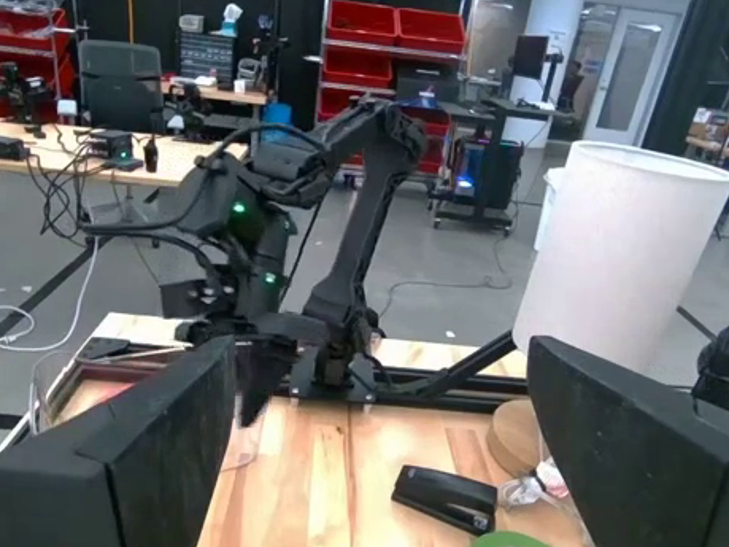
(1) I want to know how far point (197, 140) is from the camera. (Unit: cm)
Solution: Looks like 248.4 cm.
(2) which one closer to camera, point (129, 492) or point (572, 331)?
Solution: It looks like point (129, 492) is nearer.
(3) Need depth of point (159, 503) from the camera. (Unit: cm)
Solution: 6.9 cm.
